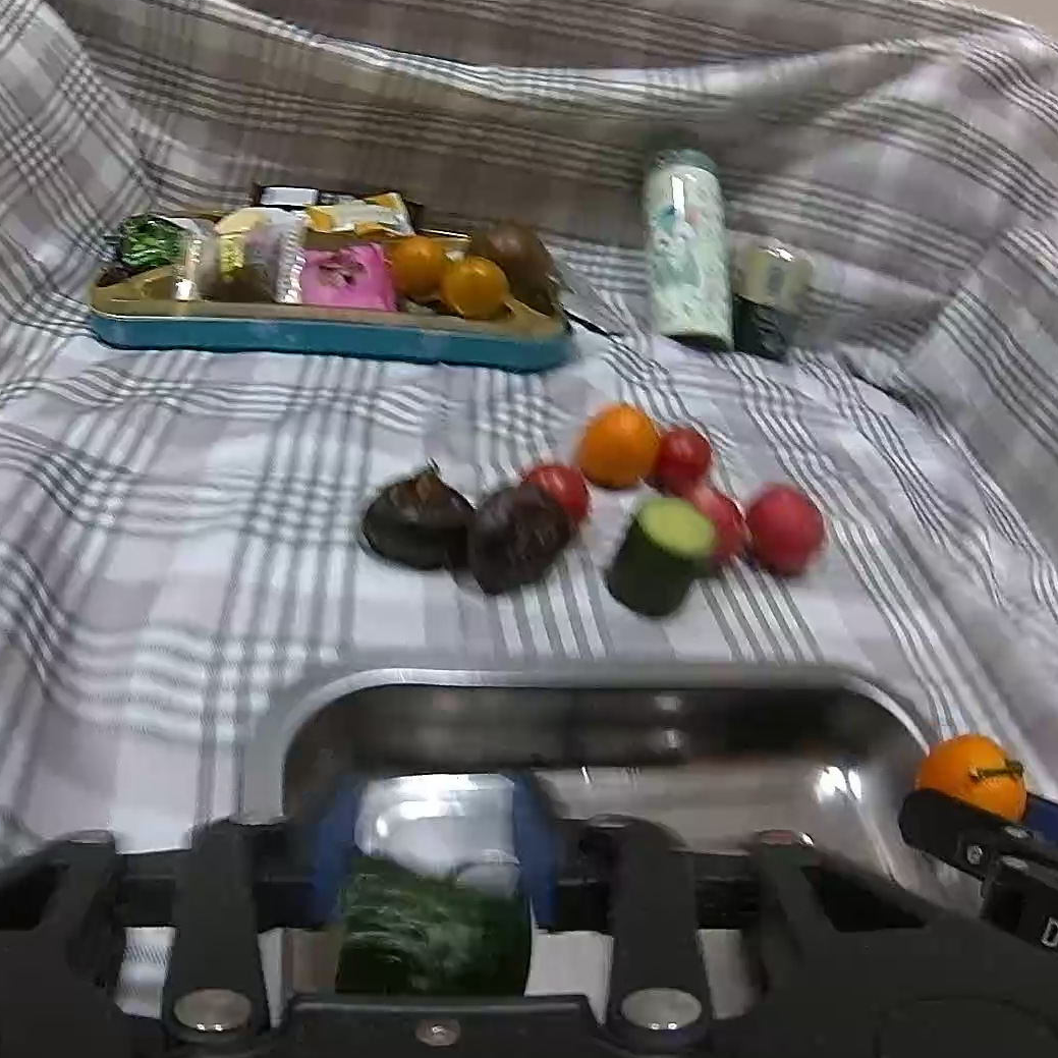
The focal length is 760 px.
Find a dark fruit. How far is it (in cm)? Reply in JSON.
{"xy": [520, 530], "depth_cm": 28.7}
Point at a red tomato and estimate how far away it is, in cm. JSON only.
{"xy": [554, 479], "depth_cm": 31.7}
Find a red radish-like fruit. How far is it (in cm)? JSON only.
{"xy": [786, 525], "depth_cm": 32.3}
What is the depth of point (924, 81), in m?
0.416
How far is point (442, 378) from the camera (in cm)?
42.4
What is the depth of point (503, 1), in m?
0.453
